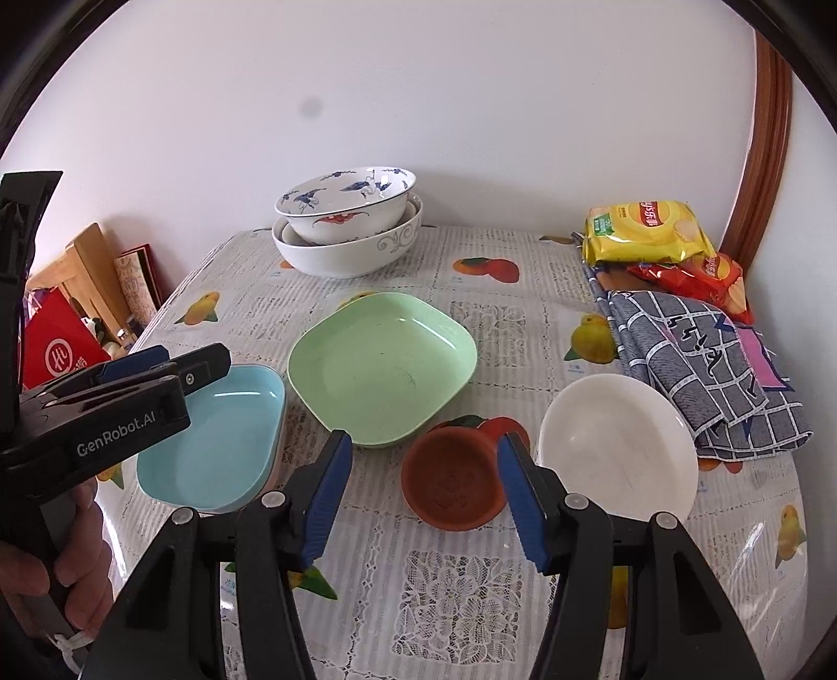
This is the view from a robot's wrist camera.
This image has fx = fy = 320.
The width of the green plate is 14.7 cm.
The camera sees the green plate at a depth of 29.7 cm.
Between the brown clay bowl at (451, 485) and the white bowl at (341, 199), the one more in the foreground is the brown clay bowl.
